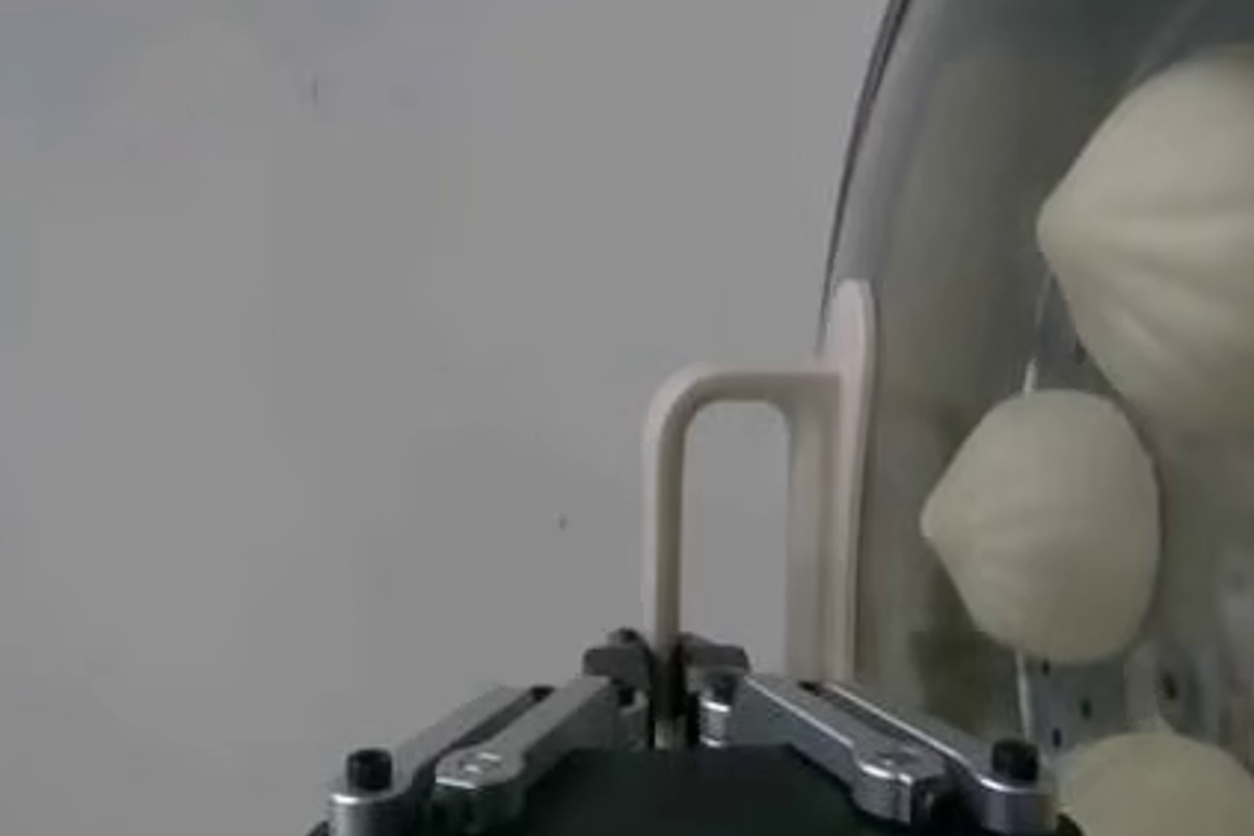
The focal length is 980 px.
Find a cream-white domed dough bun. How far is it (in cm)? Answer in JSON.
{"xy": [1039, 523], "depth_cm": 25.6}
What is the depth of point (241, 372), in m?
0.520
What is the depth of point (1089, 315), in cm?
23.2
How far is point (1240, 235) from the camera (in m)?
0.197
